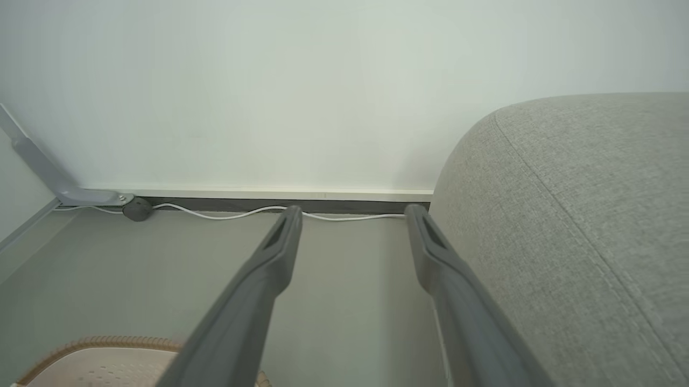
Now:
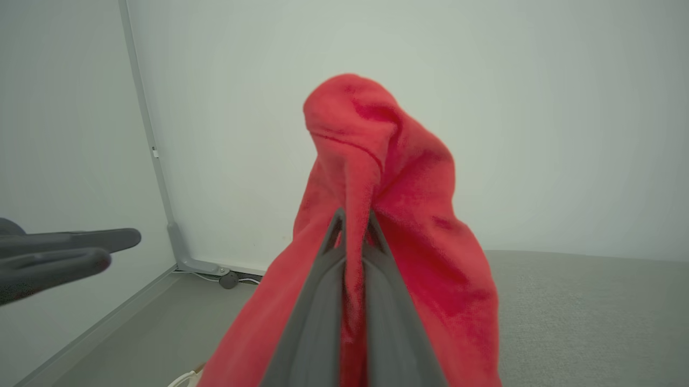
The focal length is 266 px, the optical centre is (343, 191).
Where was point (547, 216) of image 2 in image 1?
[623, 39]
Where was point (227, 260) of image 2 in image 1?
[130, 183]
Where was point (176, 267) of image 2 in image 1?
[59, 203]
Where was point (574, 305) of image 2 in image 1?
out of view
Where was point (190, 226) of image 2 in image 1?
[52, 139]
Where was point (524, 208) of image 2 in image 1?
[587, 27]
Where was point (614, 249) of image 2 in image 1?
out of view
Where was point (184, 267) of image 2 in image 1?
[69, 201]
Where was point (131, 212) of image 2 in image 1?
out of view
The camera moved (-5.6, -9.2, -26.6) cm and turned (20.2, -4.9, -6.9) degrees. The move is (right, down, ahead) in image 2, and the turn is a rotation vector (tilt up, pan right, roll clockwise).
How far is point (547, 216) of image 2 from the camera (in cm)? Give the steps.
Match in image 1: (623, 39)
Lens distortion: too large to triangulate
Depth ~ 60.7 cm
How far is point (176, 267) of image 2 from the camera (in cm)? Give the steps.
Match in image 1: (59, 203)
Lens distortion: too large to triangulate
Depth ~ 86.4 cm
